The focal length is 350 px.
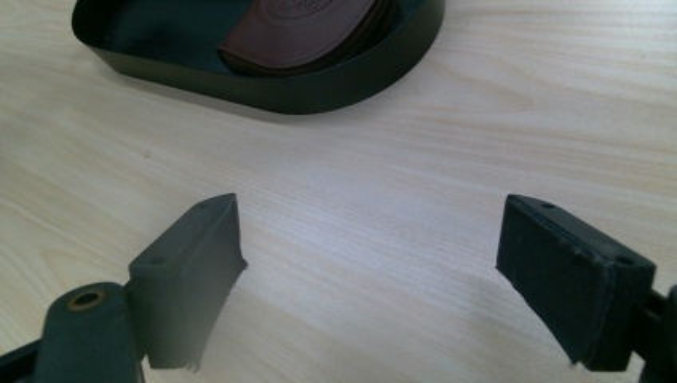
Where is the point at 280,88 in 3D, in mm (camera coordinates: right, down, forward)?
(-30, -53, 180)

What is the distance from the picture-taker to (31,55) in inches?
12.95

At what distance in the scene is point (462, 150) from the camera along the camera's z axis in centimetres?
16.3

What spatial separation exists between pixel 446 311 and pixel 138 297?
0.109 m

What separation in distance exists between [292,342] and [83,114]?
0.792 feet

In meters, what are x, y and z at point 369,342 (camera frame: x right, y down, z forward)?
(0.013, 0.060, 0.138)

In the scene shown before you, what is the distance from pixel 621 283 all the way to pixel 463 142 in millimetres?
110

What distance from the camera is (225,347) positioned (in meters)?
0.153

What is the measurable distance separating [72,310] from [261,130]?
0.154 metres

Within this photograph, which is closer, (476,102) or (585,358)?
(585,358)

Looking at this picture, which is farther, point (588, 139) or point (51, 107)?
point (51, 107)

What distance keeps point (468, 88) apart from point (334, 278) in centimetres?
11.6

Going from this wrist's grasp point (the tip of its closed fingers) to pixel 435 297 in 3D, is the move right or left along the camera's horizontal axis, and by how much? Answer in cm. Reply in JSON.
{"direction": "right", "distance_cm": 3.0}

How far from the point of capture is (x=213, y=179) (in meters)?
0.197

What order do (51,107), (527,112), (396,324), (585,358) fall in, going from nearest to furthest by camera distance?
(585,358) → (396,324) → (527,112) → (51,107)

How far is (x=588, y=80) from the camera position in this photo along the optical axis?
0.160 m

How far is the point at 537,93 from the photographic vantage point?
165mm

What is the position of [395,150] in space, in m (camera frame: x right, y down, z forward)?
(0.028, -0.020, 0.173)

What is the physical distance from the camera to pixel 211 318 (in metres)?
0.083

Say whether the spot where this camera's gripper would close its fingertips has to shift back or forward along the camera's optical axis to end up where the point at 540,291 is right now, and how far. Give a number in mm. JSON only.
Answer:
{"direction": "back", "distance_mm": 31}

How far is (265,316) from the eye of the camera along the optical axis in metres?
0.154

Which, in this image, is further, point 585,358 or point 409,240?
point 409,240

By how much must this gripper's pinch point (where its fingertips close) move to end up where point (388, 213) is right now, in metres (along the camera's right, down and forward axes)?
(0.014, 0.004, 0.047)

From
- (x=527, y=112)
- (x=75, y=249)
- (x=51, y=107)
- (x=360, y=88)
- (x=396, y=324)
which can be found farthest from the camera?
(x=51, y=107)

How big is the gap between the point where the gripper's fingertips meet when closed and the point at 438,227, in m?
0.052

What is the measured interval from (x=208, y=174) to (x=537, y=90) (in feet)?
0.584

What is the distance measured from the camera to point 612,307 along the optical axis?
0.063 metres
